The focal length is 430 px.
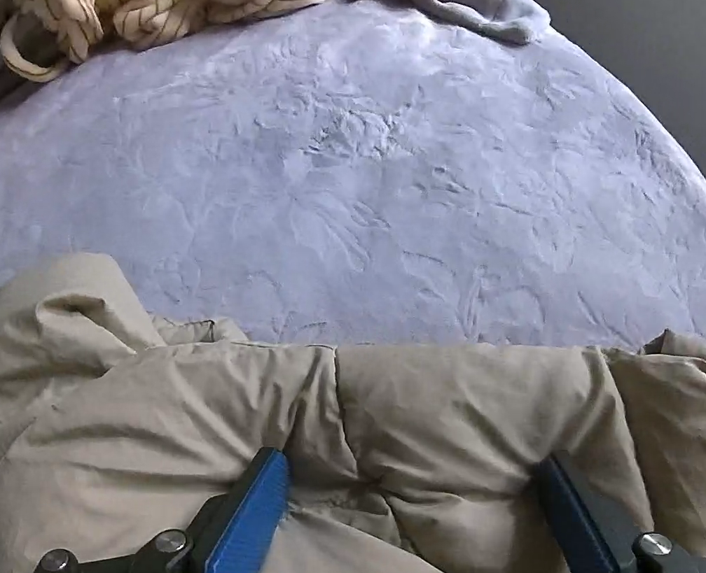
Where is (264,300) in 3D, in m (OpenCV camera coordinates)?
(-0.046, 0.007, 0.221)

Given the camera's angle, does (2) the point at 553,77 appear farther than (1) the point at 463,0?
No

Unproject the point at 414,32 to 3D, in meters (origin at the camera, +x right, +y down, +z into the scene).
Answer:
(0.054, -0.264, 0.387)

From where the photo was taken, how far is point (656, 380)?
0.10 meters

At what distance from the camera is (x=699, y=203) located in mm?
278

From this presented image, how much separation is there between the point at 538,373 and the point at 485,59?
35.8 cm

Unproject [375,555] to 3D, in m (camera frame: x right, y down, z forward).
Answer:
(0.004, 0.070, 0.097)

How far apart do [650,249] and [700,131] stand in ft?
2.13

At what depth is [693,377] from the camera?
9.8cm

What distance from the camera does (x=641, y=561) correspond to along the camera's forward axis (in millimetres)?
54

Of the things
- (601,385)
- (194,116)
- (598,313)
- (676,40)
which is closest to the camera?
(601,385)

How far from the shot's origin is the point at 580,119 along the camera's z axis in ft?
1.05

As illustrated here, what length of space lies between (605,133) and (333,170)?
0.24 metres

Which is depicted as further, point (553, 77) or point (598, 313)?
point (553, 77)

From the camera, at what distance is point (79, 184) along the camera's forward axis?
0.27 meters

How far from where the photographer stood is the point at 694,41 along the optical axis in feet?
1.82

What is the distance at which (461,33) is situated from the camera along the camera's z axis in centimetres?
39.6

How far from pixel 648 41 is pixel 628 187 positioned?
2.251ft

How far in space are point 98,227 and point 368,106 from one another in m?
0.21

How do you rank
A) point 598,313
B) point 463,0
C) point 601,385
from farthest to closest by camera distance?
point 463,0 > point 598,313 > point 601,385

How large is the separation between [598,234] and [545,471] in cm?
21.4

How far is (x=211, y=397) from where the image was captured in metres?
0.12
